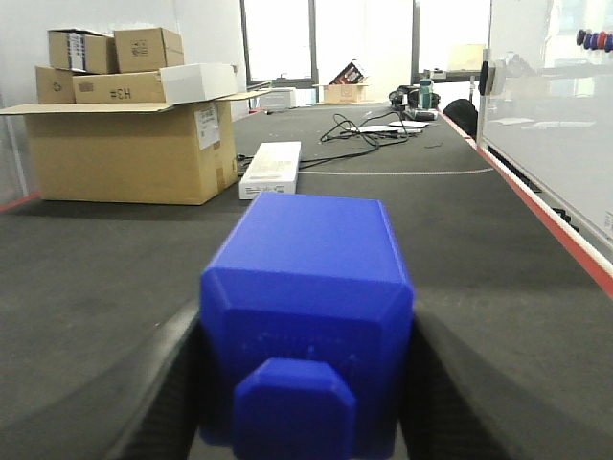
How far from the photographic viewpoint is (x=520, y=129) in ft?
4.309

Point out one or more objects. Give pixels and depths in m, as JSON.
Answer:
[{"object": "belt", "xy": [517, 288], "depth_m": 0.692}]

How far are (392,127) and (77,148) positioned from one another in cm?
145.5

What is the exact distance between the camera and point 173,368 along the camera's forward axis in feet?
0.285

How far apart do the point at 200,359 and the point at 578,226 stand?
967mm

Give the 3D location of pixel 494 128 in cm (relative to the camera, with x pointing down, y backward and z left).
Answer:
(-29.1, -161.7, -63.5)

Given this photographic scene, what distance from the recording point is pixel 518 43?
53.34 inches

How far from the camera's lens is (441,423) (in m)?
0.088

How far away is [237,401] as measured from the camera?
76 mm

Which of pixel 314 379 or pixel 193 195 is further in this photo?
pixel 193 195

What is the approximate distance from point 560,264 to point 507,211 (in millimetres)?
277

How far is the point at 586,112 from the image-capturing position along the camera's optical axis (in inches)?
33.99

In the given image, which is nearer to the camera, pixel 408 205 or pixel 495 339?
pixel 495 339

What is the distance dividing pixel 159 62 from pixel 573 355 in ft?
3.357

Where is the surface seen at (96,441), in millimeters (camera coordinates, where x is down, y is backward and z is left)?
(30, -63, 28)

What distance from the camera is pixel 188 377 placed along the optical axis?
3.73 inches

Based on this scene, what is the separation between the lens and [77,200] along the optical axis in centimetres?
123.8

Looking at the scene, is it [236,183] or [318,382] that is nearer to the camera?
[318,382]
